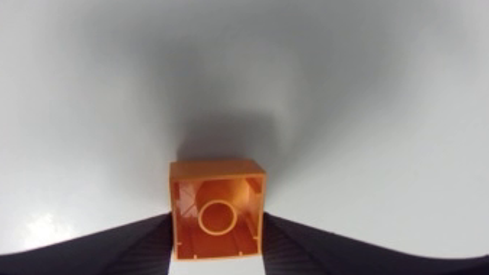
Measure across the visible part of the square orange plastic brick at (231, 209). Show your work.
Real size ≈ 3.1 cm
Endpoints: (173, 211), (263, 208)
Apparent size = √((263 - 173)² + (211 - 208)²) = 90 px
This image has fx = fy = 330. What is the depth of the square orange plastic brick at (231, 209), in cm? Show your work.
Distance = focal length · real size / apparent size = 330 · 3.1 / 90 = 11.4 cm
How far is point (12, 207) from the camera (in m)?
0.118
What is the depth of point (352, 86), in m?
0.129
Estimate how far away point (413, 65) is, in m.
0.132
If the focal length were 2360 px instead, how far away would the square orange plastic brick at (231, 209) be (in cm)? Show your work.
Distance = focal length · real size / apparent size = 2360 · 3.1 / 90 = 81.3 cm
